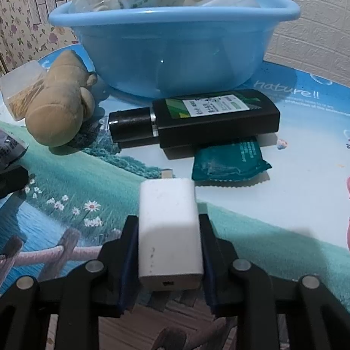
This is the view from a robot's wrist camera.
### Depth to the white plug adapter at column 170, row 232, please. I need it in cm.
9.3 cm.

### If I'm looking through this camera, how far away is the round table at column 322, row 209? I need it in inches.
5.2 in.

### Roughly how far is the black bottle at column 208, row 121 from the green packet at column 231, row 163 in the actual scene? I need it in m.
0.031 m.

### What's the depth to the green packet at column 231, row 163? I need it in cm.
14.8 cm.

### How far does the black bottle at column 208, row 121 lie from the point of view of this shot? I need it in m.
0.145 m.

